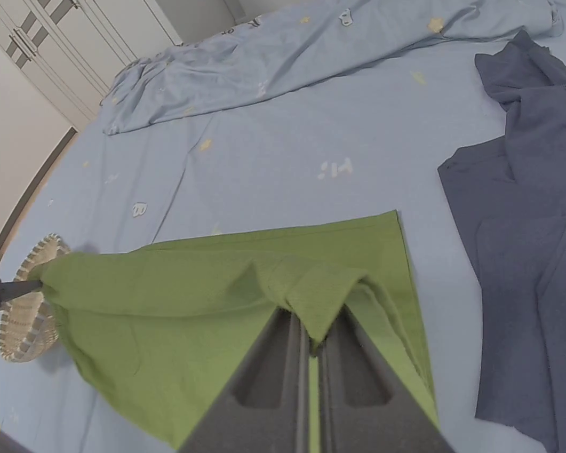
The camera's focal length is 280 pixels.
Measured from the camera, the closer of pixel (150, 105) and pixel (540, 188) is pixel (540, 188).
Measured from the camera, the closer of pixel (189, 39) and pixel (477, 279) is pixel (477, 279).
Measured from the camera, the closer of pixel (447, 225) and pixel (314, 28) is pixel (447, 225).
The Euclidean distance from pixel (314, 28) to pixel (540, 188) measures 20.9 inches.
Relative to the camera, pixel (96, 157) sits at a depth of 32.4 inches.
